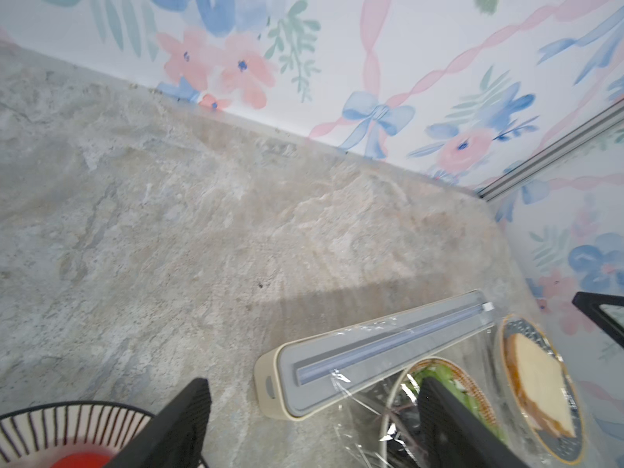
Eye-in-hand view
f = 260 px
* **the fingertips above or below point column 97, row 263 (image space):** below
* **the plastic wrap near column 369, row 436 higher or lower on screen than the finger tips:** lower
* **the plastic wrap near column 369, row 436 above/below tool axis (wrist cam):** down 21.1 cm
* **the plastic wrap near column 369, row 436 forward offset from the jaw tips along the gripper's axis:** 9.6 cm
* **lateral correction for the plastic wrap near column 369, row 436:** right 5.7 cm
